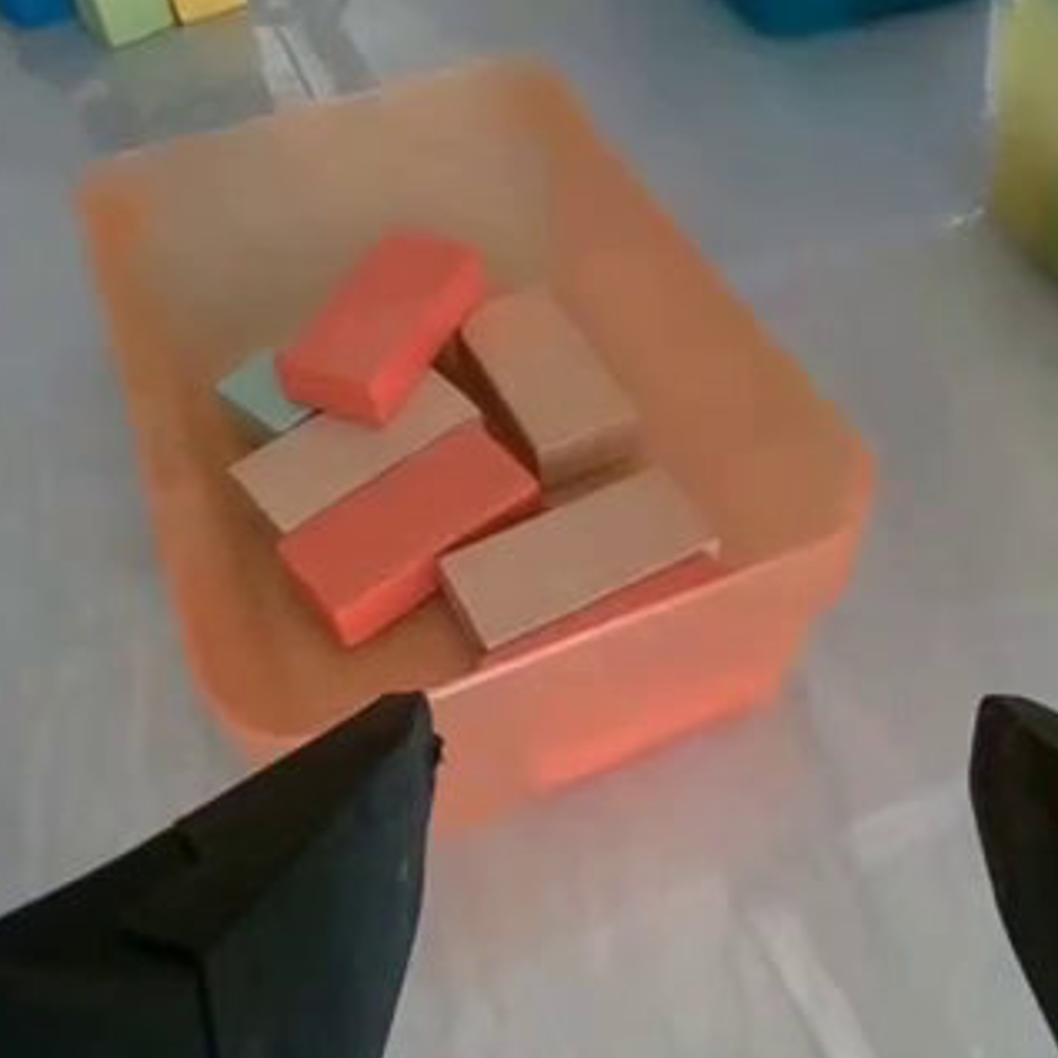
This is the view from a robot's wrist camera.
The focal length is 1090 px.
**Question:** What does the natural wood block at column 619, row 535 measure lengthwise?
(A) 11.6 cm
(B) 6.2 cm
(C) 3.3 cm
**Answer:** B

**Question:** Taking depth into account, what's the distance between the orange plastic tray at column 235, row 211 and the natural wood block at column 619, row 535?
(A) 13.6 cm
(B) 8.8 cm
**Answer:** A

